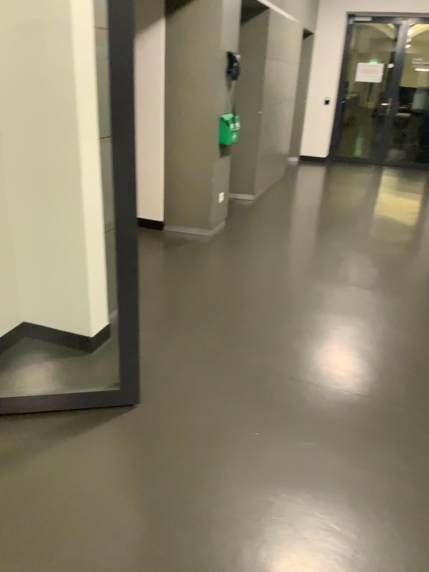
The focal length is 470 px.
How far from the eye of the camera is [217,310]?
3.13 meters

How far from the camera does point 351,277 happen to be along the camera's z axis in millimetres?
3760

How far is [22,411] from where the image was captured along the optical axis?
2094 millimetres

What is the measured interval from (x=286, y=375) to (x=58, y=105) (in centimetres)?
172

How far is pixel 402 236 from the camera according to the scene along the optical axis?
4.70 metres

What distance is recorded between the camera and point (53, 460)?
188cm

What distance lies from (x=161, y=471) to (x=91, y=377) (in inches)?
28.6

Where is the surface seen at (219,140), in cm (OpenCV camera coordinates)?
(5, -129, 440)

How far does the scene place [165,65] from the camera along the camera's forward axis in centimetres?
404

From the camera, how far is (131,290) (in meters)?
1.97

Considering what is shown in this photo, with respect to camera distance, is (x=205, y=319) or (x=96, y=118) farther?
(x=205, y=319)

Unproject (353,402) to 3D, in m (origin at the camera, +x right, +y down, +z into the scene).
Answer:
(0.68, 0.60, 2.31)

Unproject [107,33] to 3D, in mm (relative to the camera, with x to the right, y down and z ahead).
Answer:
(-358, -828, 1595)

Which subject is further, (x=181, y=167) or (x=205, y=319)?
(x=181, y=167)

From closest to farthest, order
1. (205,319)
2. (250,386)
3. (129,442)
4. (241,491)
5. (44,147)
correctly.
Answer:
(241,491)
(129,442)
(44,147)
(250,386)
(205,319)

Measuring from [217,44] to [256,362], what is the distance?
2743 mm

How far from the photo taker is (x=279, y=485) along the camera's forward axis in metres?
1.82

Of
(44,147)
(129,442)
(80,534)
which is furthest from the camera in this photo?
(44,147)

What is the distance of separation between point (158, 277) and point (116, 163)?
1817 millimetres

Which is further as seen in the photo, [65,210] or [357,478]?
[65,210]

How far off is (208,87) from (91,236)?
2164mm

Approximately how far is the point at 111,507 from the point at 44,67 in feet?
5.98

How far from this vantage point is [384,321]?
309cm
